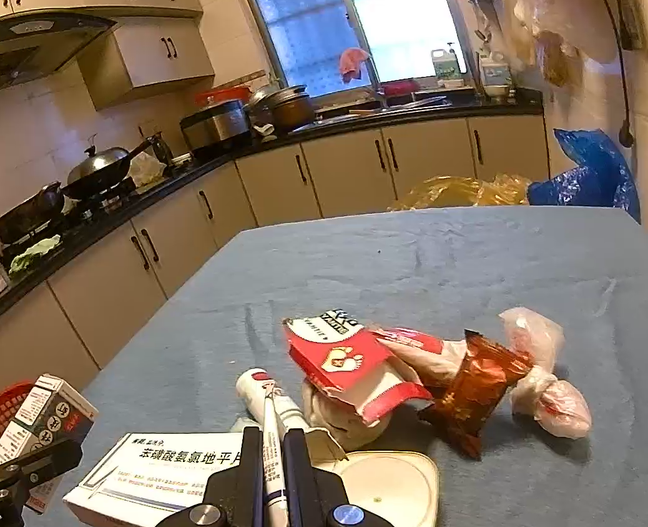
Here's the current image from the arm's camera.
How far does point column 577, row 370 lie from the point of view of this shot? ~24.7cm
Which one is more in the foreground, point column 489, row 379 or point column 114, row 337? point column 489, row 379
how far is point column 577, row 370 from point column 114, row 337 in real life ~118.7cm
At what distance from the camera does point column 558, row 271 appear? ~37.4cm
